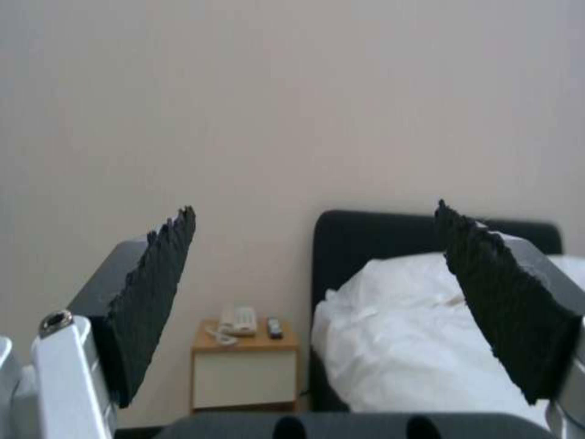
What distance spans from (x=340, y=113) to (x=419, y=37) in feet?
1.72

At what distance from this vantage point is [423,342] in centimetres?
76.9

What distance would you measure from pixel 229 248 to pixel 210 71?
63.0cm

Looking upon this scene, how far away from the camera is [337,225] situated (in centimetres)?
147.4

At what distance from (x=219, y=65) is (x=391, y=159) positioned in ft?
3.08

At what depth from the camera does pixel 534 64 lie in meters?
1.69

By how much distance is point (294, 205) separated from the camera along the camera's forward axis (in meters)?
1.49

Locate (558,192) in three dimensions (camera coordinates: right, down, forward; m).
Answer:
(1.607, -0.129, 1.789)

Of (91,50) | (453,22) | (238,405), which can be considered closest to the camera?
(238,405)

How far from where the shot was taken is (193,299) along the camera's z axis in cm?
140.2

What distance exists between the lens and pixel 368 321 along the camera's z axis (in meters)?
0.97

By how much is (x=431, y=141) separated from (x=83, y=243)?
1764 mm

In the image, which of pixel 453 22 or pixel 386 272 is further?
pixel 453 22

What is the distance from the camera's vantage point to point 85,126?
1312mm

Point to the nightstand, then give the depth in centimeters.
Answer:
[244,366], 107.7 centimeters

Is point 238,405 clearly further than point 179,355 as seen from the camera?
No

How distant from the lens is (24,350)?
1.28 m

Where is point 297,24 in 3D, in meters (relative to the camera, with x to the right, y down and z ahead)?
(0.019, -0.714, 1.433)
